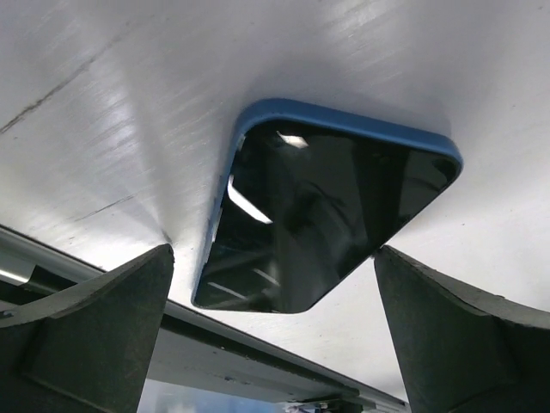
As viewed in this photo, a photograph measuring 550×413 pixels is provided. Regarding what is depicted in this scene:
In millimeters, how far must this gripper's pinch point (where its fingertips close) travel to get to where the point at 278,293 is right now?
42

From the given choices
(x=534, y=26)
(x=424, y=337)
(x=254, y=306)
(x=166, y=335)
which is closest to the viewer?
(x=534, y=26)

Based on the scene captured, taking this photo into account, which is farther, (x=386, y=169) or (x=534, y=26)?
(x=386, y=169)

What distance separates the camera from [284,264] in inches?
6.09

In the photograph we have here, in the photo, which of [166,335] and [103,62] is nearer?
[103,62]

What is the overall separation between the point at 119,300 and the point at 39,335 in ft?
0.106

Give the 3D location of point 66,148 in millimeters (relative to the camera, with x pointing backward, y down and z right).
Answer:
(-104, -20, -66)

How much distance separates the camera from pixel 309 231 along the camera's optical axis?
133 mm

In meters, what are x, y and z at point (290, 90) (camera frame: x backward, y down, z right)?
(-0.089, -0.032, 0.004)

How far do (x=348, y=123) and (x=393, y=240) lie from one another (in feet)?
0.246

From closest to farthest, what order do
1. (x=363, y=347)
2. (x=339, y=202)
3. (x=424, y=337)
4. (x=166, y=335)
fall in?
(x=424, y=337)
(x=339, y=202)
(x=166, y=335)
(x=363, y=347)

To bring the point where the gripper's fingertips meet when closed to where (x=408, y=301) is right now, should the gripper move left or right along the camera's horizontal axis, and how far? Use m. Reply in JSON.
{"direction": "right", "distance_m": 0.045}

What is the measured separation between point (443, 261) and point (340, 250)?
6.0 centimetres

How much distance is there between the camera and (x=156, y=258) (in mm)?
129

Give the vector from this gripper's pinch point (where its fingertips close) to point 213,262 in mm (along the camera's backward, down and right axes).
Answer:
(-2, 6, -27)

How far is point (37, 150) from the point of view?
104mm

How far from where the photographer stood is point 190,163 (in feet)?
0.361

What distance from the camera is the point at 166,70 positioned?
0.084 m

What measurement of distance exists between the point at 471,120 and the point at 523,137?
20mm

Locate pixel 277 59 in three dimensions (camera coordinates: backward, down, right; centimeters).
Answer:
(-8.2, -3.7, 0.0)

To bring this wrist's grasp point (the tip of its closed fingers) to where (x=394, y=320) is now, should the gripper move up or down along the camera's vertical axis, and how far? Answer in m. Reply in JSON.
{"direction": "down", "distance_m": 0.023}

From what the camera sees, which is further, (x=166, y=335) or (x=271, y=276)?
(x=166, y=335)

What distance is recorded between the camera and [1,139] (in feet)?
0.332

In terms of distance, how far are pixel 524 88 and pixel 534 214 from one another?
69 mm

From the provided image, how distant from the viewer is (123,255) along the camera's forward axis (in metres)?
0.158

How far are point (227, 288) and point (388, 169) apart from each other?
106mm

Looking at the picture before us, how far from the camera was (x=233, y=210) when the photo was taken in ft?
0.396
